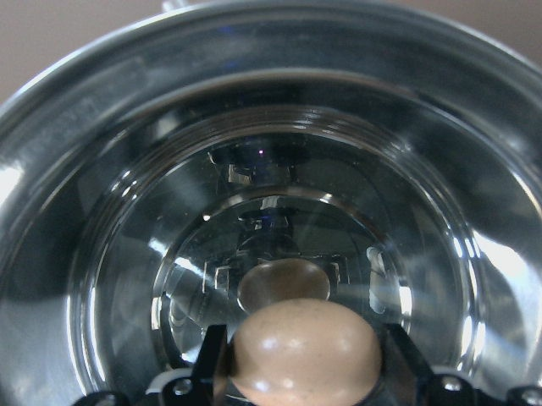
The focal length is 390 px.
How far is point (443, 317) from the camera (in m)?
0.192
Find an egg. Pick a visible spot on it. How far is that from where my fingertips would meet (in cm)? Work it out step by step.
Where the fingertips would meet: pixel (303, 344), depth: about 16.0 cm
Egg: pixel (306, 351), depth: about 13.9 cm
Forward = object depth - fingertip depth = 13.9 - 16.0 = -2.1 cm
Right of the fingertips: about -0.1 cm
Down from the fingertips: about -0.5 cm
Straight-line distance = sqrt(forward^2 + right^2 + down^2) = sqrt((-2.1)^2 + (-0.1)^2 + (-0.5)^2) = 2.2 cm
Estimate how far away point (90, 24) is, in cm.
22.9
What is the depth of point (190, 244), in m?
0.194
